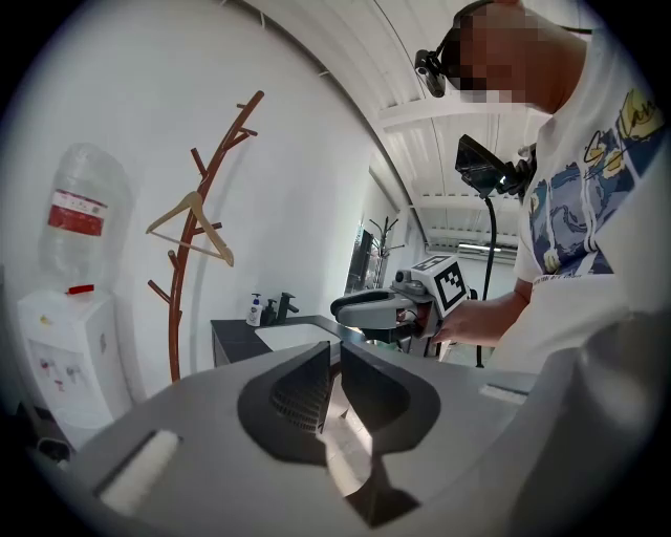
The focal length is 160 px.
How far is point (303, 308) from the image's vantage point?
1113mm

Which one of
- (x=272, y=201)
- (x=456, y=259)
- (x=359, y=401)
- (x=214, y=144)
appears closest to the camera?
(x=359, y=401)

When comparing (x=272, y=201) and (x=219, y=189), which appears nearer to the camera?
(x=219, y=189)

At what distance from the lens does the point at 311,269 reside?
112.6 centimetres

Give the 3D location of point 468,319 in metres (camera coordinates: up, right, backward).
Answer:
(-0.084, 0.210, -0.201)

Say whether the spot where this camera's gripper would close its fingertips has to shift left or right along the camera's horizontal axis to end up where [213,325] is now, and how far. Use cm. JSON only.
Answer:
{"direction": "left", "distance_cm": 57.0}

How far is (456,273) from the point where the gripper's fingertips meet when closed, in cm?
18.3

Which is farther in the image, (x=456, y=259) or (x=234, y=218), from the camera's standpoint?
(x=234, y=218)

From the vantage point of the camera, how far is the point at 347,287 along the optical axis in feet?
6.639

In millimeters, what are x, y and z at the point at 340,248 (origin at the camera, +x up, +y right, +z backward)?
(157, 40, -1343)

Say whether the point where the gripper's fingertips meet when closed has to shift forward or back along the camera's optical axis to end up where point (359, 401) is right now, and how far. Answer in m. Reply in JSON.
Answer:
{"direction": "back", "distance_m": 0.027}

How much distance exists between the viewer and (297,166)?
35.53 inches

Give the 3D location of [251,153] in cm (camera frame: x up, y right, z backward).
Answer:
(59.5, -44.4, -67.2)

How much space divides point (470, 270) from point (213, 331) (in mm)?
5471

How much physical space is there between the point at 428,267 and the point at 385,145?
2086 millimetres

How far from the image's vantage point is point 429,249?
4.707 metres

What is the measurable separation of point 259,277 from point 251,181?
1.691 ft

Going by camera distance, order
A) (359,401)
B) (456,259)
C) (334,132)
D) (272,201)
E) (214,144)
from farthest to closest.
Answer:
(334,132) > (272,201) > (214,144) > (456,259) > (359,401)

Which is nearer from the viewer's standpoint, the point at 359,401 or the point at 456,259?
the point at 359,401

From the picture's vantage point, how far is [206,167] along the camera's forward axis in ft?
1.730

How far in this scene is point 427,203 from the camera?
2.741 metres

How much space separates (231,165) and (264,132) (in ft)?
0.969

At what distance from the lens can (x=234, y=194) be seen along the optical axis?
0.660 meters

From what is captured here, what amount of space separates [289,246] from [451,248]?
16.919ft

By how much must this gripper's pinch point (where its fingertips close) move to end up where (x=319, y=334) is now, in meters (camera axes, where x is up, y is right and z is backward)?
(-0.346, -0.104, -0.778)

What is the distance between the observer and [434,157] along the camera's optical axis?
1728mm

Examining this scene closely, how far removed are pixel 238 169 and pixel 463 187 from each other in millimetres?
3125
